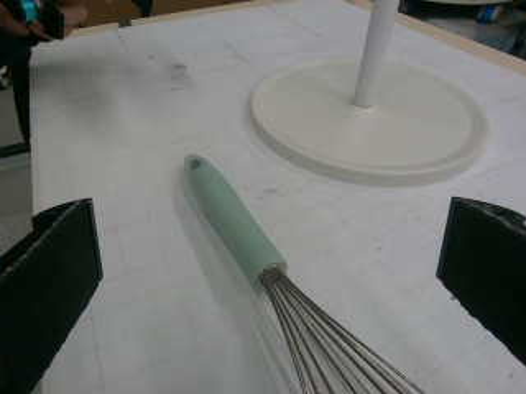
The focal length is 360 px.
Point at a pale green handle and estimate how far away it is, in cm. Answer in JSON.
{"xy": [252, 250], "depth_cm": 19.1}
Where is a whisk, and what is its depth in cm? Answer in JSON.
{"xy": [339, 366], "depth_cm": 16.9}
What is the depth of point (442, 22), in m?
2.27
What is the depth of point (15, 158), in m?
1.43
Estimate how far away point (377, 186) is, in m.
0.26
